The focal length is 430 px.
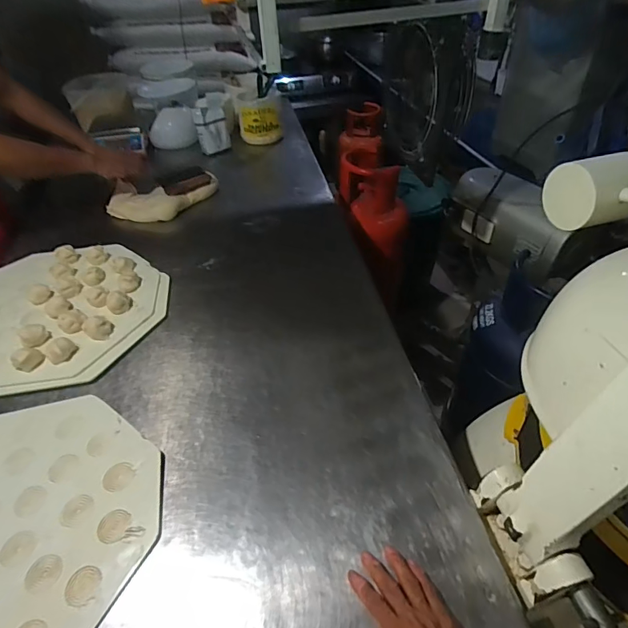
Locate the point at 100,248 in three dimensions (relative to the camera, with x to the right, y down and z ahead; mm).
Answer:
(-493, -151, 982)

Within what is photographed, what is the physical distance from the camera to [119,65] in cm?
193.2

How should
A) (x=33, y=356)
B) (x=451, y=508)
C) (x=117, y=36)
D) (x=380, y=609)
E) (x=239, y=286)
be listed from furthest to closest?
(x=117, y=36) → (x=239, y=286) → (x=33, y=356) → (x=451, y=508) → (x=380, y=609)

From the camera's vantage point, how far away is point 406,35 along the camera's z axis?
1.077m

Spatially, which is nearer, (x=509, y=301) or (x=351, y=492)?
(x=351, y=492)

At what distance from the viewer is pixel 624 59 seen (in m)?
1.043

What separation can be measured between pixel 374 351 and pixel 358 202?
746mm

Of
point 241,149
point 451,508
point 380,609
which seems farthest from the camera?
point 241,149

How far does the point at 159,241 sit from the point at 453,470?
2.694 feet

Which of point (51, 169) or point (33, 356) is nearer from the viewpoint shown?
point (33, 356)

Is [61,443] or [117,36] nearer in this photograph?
[61,443]

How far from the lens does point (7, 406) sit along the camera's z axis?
723mm

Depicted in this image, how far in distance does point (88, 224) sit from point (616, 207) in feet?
3.808

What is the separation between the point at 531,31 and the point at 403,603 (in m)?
1.457

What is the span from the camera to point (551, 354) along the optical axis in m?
0.518

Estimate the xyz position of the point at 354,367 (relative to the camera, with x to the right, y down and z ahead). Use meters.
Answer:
(0.072, 0.095, 0.747)

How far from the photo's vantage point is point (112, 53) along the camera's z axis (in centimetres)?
189.1

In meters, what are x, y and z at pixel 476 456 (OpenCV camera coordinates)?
(0.281, 0.246, 0.734)

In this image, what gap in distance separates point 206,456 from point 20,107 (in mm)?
1155

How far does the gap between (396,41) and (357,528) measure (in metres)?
1.159

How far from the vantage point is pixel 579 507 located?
0.447 metres

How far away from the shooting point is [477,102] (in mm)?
2197

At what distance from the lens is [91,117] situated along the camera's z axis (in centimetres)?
144.4
